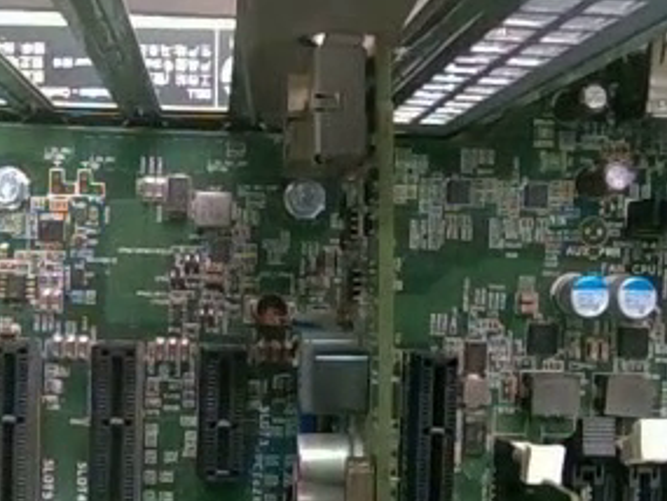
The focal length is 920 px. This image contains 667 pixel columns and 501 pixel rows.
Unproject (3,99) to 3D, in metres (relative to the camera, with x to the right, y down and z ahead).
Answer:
(-0.060, -0.027, 0.164)

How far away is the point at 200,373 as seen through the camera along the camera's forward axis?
0.18 meters

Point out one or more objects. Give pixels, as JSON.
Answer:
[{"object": "gpu", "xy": [380, 438]}]

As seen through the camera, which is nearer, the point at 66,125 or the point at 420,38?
the point at 420,38

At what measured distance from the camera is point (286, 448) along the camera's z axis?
0.18 meters

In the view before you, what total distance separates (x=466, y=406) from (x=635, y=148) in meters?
0.06

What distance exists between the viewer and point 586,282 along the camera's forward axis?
7.25 inches

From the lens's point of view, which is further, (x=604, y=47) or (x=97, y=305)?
(x=97, y=305)

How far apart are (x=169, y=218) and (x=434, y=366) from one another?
0.06 m

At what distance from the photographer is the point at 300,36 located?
0.12m

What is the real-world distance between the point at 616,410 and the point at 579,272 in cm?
2.9

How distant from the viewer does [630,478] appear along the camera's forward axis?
0.18 metres

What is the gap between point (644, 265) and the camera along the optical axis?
0.635 ft

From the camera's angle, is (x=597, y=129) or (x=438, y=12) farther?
(x=597, y=129)

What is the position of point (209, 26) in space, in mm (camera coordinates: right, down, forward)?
(-16, -29, 119)

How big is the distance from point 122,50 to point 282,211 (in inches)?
2.50

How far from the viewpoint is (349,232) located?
185 mm

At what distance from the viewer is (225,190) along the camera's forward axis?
18.3cm
